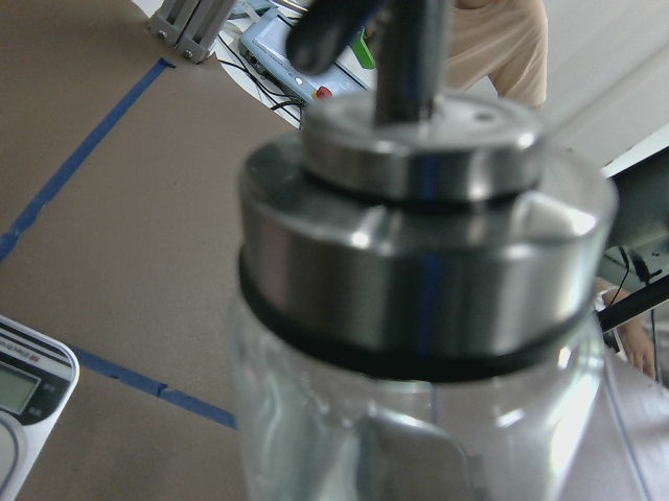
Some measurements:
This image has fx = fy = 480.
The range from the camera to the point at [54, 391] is 26.3 cm.
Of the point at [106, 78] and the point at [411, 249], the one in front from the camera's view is the point at [411, 249].
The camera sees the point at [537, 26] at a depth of 129.1 cm.
